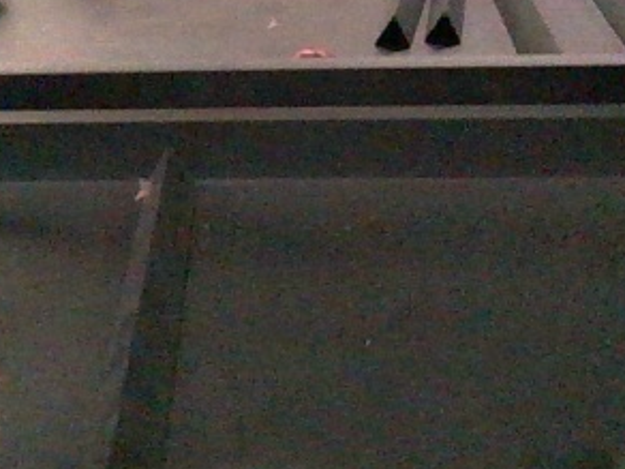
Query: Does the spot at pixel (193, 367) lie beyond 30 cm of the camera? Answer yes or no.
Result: yes
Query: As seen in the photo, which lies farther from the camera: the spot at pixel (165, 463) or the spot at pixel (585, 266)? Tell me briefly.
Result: the spot at pixel (585, 266)
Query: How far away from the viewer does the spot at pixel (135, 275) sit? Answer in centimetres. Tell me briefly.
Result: 65.4 cm, roughly.
